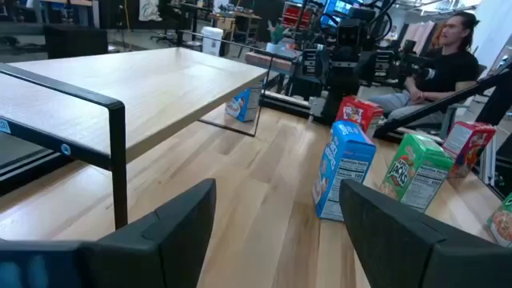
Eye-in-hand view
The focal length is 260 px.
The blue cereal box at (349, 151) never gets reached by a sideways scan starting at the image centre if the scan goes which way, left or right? Left.
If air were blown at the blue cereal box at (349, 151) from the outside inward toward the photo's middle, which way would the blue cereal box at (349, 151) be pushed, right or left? Left.
